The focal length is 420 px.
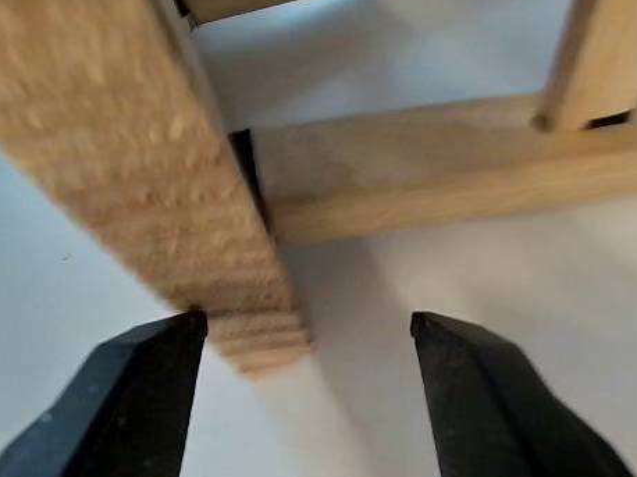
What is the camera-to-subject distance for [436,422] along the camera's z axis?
0.266 feet

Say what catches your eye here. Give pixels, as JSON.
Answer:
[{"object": "crossbar", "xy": [604, 25]}]

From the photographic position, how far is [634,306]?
123mm

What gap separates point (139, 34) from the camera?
5.9 centimetres

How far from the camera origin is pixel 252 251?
8.5 centimetres

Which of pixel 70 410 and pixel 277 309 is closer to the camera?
pixel 70 410

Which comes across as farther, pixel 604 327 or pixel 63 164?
pixel 604 327

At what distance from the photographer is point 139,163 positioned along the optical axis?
69 mm

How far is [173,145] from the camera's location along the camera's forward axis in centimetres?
6.8

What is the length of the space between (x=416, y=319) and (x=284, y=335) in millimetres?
37

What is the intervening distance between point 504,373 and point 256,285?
0.172 feet

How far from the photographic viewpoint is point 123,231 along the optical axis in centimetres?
7.6

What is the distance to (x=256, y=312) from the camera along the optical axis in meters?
0.100

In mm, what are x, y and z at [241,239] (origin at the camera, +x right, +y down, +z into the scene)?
(-15, 0, 82)

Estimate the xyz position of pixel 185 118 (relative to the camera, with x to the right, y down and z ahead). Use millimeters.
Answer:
(-19, -17, 66)

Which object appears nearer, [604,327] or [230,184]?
[230,184]

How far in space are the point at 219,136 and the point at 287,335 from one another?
0.196 feet
